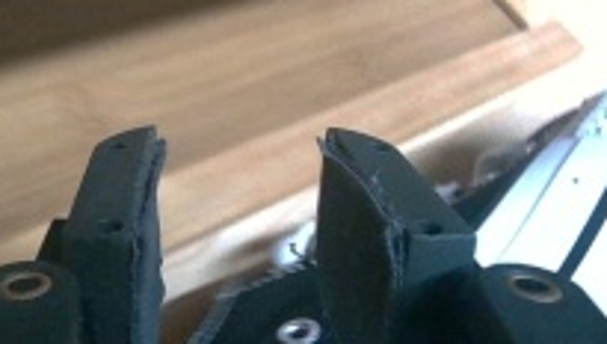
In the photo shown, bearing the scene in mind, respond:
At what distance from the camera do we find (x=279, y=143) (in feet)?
0.688

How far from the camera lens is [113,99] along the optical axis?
19.8 cm

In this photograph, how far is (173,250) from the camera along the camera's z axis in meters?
0.182

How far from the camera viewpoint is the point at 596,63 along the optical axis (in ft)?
1.069

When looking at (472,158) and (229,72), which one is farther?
(472,158)

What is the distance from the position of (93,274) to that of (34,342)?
15 mm

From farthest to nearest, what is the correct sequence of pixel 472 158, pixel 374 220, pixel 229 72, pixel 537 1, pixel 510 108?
pixel 537 1 → pixel 510 108 → pixel 472 158 → pixel 229 72 → pixel 374 220

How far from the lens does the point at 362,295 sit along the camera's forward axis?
0.088 metres

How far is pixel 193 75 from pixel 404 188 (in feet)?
0.469

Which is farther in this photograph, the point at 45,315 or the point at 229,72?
the point at 229,72

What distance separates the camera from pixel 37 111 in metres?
0.184

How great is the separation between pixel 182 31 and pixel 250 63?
0.027 metres

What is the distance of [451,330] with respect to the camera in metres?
0.080

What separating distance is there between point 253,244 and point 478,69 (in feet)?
0.419

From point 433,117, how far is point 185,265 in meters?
0.114

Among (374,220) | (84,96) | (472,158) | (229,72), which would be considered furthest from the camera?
(472,158)

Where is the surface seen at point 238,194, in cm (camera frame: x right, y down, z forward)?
(-2.0, 0.7, 19.4)

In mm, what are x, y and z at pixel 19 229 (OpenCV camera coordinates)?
(-77, 16, 163)

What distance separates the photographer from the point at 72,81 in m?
0.195

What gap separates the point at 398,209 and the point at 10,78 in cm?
14.8

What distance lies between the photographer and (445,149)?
254mm

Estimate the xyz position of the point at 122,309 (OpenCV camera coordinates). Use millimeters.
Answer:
(-21, 16, 74)

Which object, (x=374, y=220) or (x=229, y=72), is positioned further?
(x=229, y=72)
